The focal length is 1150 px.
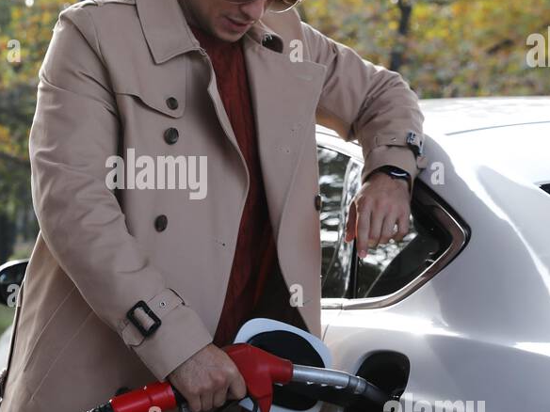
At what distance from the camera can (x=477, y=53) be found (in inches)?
419

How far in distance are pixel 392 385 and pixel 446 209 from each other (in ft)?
1.26

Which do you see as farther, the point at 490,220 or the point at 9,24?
the point at 9,24

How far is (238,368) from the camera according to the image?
2.07 meters

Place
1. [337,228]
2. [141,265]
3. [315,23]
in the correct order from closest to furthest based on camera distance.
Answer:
[141,265]
[337,228]
[315,23]

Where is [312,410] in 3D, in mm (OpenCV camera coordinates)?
(70, 389, 2208)

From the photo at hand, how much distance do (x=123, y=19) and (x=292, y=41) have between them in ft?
1.45

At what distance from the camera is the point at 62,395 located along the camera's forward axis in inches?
88.4

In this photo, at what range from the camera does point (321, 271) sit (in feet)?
8.82

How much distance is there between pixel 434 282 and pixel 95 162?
0.69 metres

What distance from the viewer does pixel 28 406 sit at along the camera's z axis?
2272mm

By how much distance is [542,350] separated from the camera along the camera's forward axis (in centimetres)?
186

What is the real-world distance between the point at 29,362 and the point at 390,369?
2.36 ft

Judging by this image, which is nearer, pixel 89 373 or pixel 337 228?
pixel 89 373

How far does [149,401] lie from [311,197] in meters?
0.63

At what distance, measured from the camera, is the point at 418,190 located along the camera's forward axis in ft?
8.18

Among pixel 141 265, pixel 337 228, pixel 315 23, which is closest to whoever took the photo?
pixel 141 265

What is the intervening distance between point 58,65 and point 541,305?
1.00 meters

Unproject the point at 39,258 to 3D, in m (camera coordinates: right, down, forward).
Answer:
(-0.49, 0.11, 2.37)

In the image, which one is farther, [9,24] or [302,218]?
[9,24]

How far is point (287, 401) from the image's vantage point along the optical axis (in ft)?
7.22

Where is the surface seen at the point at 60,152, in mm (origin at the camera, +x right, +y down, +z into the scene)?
(-407, -101, 2170)

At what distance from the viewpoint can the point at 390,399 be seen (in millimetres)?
2152
